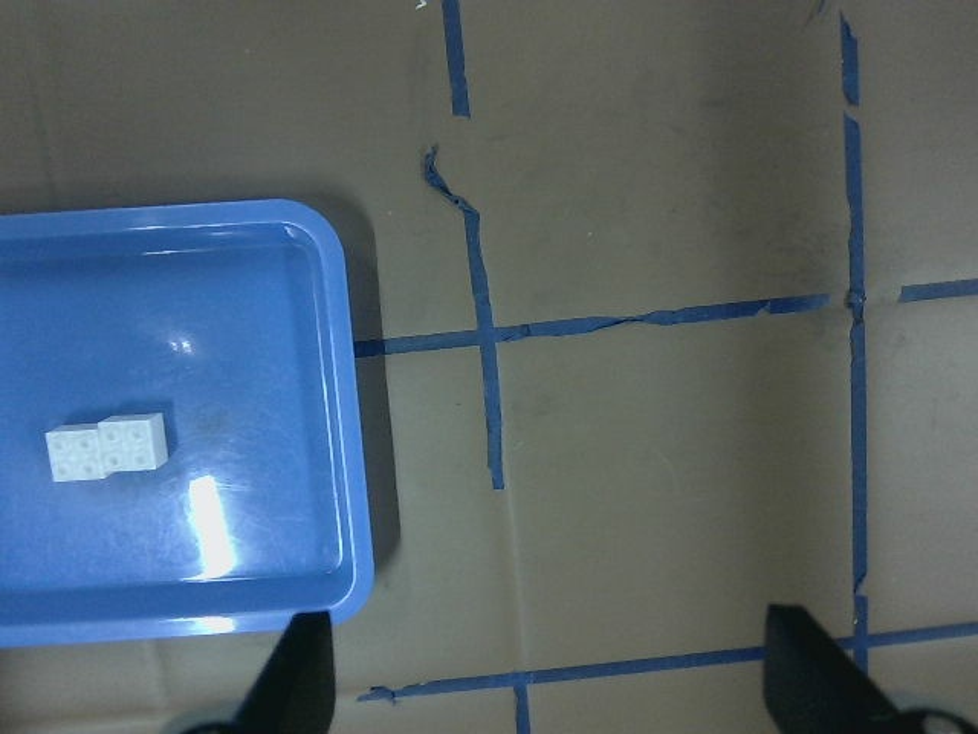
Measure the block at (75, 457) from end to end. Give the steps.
Real size ≈ 3.4 cm
Opposite edges: (70, 426), (79, 478)
Size in the image = sqrt((79 - 70)^2 + (478 - 426)^2) = 53 px
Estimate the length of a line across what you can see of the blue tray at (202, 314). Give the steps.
Real size ≈ 26.4 cm
Opposite edges: (162, 206), (188, 634)
Size in the image = sqrt((188 - 162)^2 + (634 - 206)^2) = 429 px
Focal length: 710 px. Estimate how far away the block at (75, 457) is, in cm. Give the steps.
Depth = focal length * real size / size in the image = 710 * 3.4 / 53 = 45.5 cm
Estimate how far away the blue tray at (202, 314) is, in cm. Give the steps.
Depth = focal length * real size / size in the image = 710 * 26.4 / 429 = 43.7 cm
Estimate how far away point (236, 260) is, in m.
0.439
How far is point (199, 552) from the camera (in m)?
0.471
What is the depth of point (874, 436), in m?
0.469
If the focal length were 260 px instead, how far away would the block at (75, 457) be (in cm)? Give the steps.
Depth = focal length * real size / size in the image = 260 * 3.4 / 53 = 16.7 cm
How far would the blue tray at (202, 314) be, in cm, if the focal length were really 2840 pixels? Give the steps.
Depth = focal length * real size / size in the image = 2840 * 26.4 / 429 = 174.8 cm
